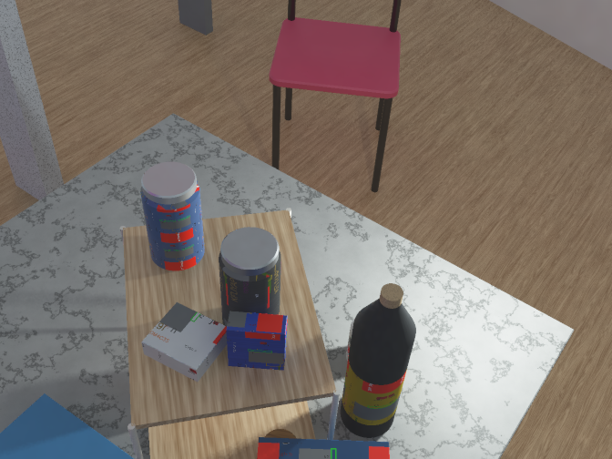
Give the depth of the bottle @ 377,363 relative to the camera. roughly 986 millimetres
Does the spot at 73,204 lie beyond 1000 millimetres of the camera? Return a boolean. true
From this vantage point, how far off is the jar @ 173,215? roughly 943 millimetres
